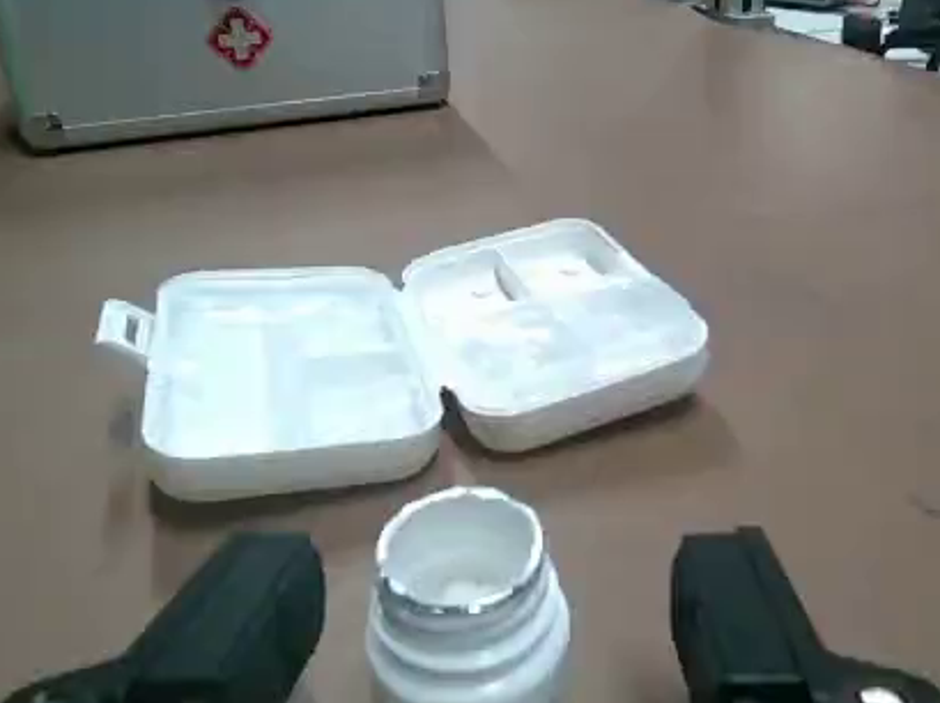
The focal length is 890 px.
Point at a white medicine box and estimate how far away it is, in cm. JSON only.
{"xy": [412, 354], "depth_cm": 26.7}
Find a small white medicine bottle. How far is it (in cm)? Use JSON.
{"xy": [470, 646], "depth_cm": 12.9}
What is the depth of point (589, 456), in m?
0.244
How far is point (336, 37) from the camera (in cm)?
52.6
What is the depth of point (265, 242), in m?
0.382
